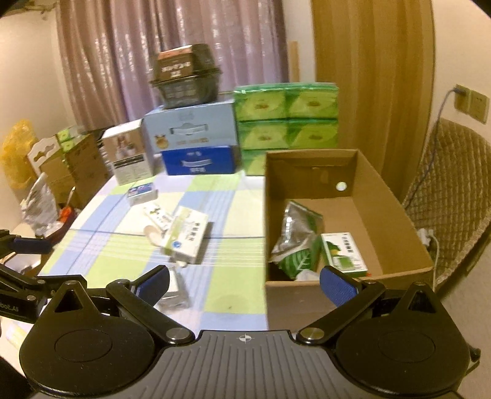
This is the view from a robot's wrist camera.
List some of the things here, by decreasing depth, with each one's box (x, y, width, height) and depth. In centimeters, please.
1. open cardboard box: [40, 135, 70, 74], 117.5 cm
2. dark blue box: [161, 146, 74, 29], 67.0 cm
3. white brown box: [102, 119, 52, 66], 65.6 cm
4. green tissue pack: [241, 150, 25, 26], 64.0 cm
5. small blue white box: [127, 183, 31, 23], 60.9 cm
6. light blue box: [144, 100, 94, 53], 60.1 cm
7. open cardboard box: [265, 149, 168, 182], 52.7 cm
8. green tissue pack: [234, 83, 104, 38], 50.2 cm
9. clear plastic package: [155, 264, 35, 49], 35.0 cm

